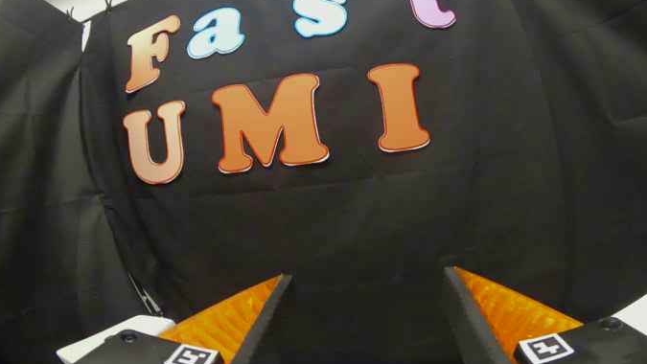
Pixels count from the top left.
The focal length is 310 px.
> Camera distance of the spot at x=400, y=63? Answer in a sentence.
Along the camera's viewing axis, the spot at x=400, y=63 is 1064 mm out.
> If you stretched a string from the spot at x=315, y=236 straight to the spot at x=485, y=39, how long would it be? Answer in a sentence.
The spot at x=315, y=236 and the spot at x=485, y=39 are 1115 mm apart.
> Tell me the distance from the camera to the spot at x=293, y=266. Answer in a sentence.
The estimated depth of the spot at x=293, y=266 from the camera is 1102 mm.
